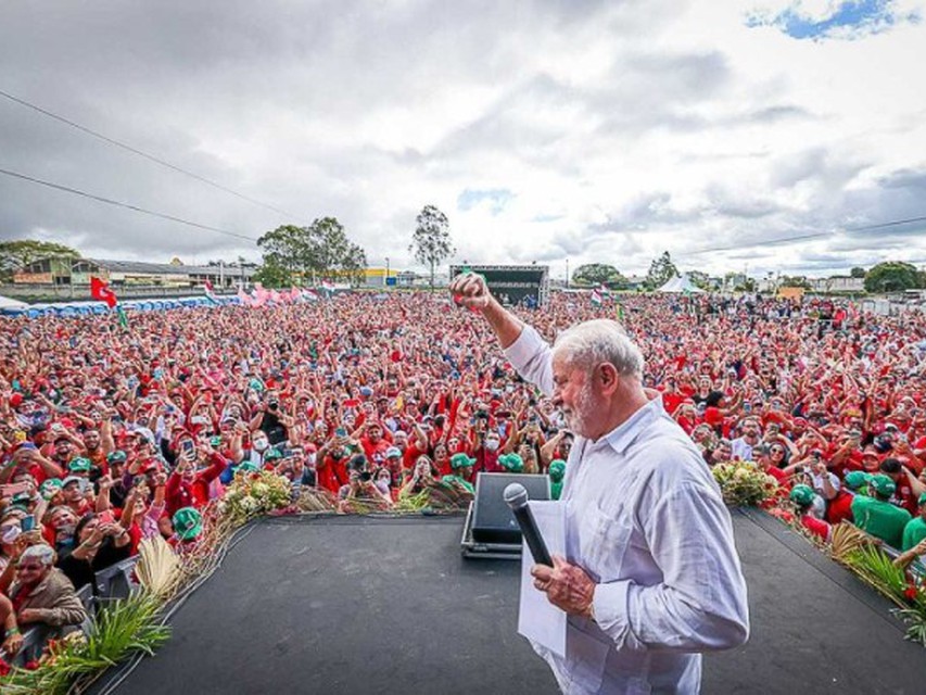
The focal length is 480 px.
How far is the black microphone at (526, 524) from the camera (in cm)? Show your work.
Opposite edges: (510, 484), (549, 566)
Real span across the view ≈ 22.2 cm
Span in pixels = √((549 - 510)² + (566 - 484)²) = 91 px
Depth = focal length · real span / span in pixels = 480 · 22.2 / 91 = 117.1 cm
